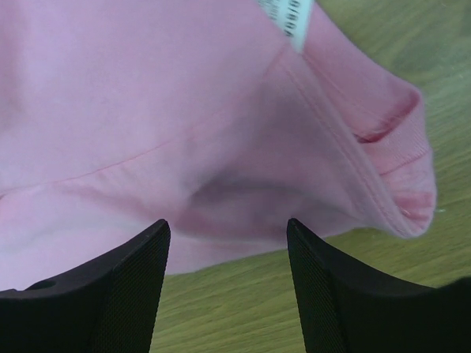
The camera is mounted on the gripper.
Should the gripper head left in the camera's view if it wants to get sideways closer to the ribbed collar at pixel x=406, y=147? no
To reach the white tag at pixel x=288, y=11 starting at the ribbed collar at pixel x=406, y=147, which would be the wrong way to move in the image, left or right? right
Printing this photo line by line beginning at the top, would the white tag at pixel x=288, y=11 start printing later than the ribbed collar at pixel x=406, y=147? no
